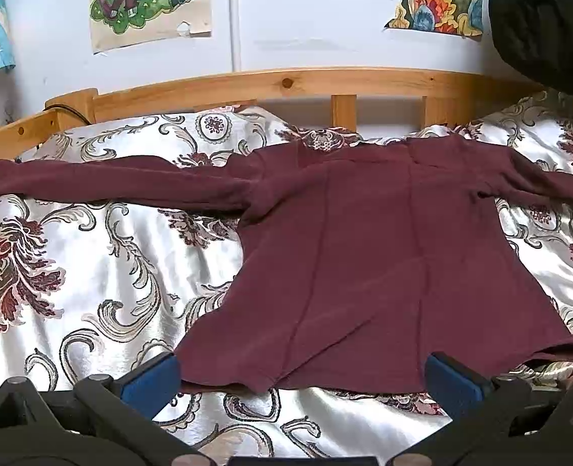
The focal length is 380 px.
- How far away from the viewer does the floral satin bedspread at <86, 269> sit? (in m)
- About 0.31 m
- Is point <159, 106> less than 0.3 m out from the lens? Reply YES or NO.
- NO
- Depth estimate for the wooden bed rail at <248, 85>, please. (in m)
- About 0.64 m
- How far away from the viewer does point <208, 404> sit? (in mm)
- About 254 mm
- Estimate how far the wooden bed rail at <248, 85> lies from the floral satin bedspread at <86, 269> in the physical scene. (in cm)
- About 46 cm
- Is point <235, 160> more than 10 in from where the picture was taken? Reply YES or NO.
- YES
